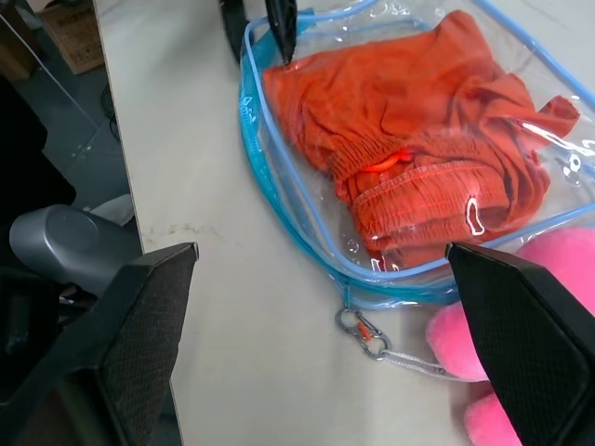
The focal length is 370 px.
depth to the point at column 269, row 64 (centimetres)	29.2
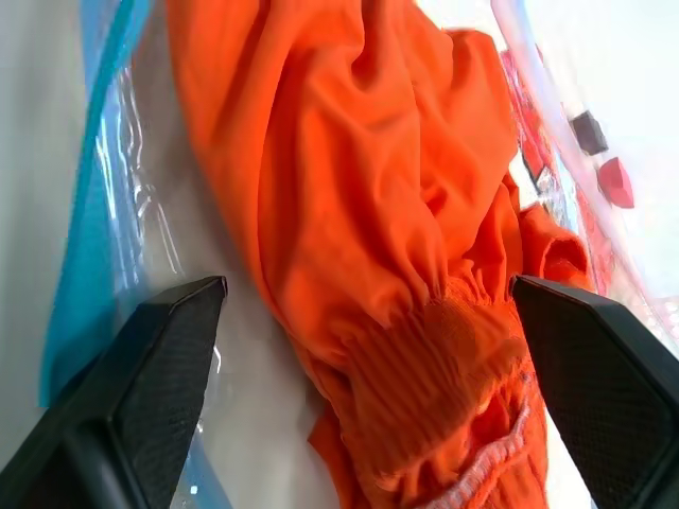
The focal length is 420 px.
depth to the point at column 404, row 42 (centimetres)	13.3
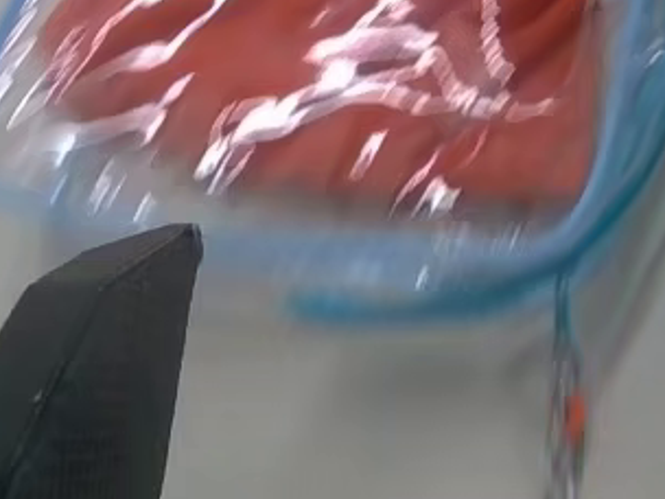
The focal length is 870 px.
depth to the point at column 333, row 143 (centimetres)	22.4
